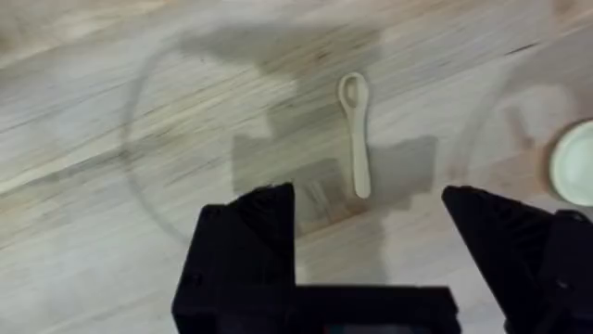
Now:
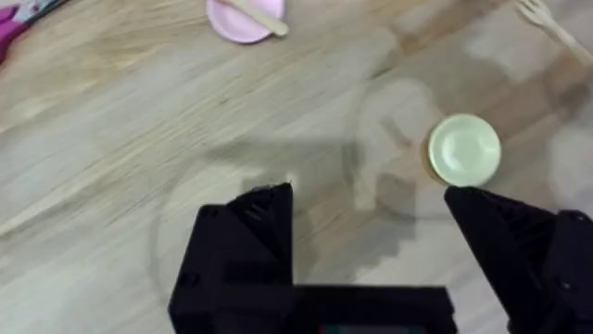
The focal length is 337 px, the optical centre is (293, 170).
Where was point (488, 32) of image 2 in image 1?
out of view
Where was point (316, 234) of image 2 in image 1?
[399, 228]
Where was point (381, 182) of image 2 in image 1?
[486, 182]
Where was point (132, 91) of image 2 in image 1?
[210, 23]
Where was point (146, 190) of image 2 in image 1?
[216, 153]
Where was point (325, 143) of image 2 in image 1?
[434, 128]
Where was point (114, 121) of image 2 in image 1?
[183, 60]
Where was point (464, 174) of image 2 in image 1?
[582, 190]
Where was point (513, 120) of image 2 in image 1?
out of view
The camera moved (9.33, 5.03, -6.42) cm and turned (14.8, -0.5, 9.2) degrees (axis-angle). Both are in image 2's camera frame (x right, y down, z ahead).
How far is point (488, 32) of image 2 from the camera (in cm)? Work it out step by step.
In image 1: out of view, so can't triangulate
Estimated depth ~ 38.4 cm
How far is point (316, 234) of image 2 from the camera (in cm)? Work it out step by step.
In image 1: (399, 228)
Lens distortion: small
Corrected for the turn = (399, 228) rotated by (-14.8, 0.5, -9.2) degrees = (426, 304)
Parallax in x = 426 - 316 = 110 px
Pixels from centre = 426 - 293 = 133 px
Depth = (focal length * move right - pixels from centre * move ahead) / parallax = (337 * 9.33 - 133 * (-6.42)) / 110 = (3144.21 - (-853.86)) / 110 = 3998.07 / 110 = 36.3 cm
